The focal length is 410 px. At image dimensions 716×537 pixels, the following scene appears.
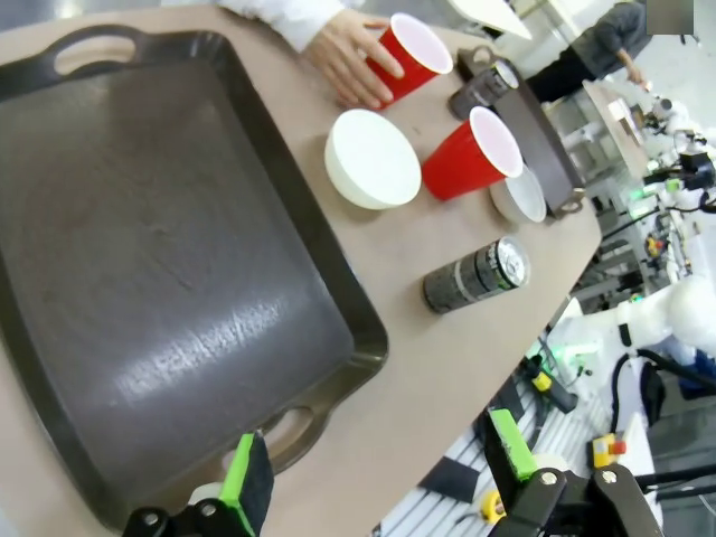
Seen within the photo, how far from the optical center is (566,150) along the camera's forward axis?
2.889 ft

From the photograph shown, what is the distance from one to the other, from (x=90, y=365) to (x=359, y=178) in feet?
0.93

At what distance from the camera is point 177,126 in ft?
1.08

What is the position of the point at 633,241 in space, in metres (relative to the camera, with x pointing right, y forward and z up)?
(1.685, 2.073, 0.205)

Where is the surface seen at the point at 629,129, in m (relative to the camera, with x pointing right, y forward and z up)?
(1.744, 2.076, 0.934)

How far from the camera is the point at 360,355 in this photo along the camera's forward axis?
368 mm

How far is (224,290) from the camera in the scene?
0.32 m

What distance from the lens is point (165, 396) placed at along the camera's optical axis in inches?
10.27

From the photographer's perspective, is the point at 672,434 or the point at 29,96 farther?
the point at 672,434

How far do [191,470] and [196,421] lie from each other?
3.8 centimetres

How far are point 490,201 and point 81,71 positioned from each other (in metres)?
0.58

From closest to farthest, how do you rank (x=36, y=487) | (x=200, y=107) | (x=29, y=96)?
(x=36, y=487) < (x=29, y=96) < (x=200, y=107)

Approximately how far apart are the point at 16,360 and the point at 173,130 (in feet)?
0.78

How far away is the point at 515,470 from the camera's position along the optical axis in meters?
0.09

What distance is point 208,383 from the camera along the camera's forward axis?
11.18 inches

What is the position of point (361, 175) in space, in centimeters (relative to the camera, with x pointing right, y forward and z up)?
(0.4, 38.3, 9.6)

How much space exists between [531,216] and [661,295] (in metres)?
0.45

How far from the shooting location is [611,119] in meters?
1.91

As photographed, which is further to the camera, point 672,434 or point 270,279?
point 672,434

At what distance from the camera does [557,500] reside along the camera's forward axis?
0.253 ft

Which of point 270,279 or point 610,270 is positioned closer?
point 270,279

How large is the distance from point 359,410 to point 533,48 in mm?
3619

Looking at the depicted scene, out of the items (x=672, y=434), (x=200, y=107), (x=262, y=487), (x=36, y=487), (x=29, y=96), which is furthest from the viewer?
(x=672, y=434)
